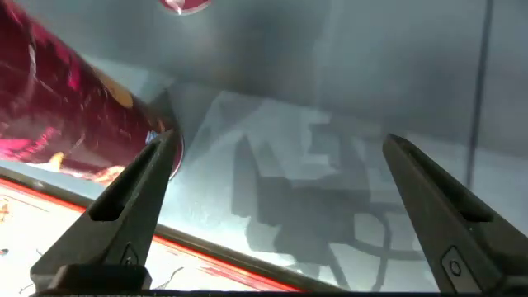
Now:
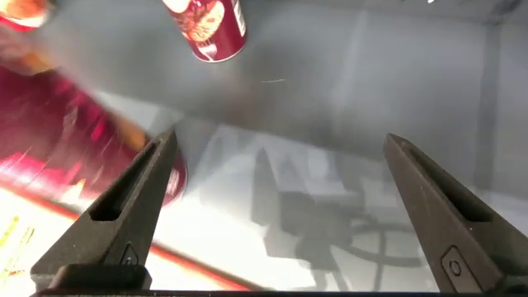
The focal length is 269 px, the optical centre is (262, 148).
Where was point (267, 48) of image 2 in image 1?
out of view
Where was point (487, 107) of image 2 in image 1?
[482, 59]
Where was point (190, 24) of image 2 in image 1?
out of view
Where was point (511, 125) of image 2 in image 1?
[508, 78]
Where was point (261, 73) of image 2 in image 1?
[237, 26]
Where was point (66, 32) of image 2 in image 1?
out of view
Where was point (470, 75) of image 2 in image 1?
[466, 24]
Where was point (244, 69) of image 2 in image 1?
[217, 23]
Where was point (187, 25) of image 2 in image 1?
out of view
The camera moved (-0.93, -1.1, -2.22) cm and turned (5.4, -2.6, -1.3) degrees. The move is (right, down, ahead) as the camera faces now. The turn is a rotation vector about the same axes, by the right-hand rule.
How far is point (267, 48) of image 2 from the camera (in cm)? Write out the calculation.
Same point in image 1: out of view, so can't triangulate
Depth by eye ~ 29.5 cm
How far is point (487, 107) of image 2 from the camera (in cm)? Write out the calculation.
Same point in image 1: (482, 59)
Lens distortion: small
With the camera's turn undone = (482, 59) rotated by (-5.4, 2.6, 1.3) degrees = (499, 89)
Disparity in y = 89 - 107 = -18 px
Pixels from centre = 89 - 148 = -59 px
Depth = (focal length * move down - pixels from centre * move ahead) / disparity = (269 * (-1.1) - (-59) * (-2.22)) / (-18) = (-295.9 - 130.98) / (-18) = -426.88 / (-18) = 23.7 cm
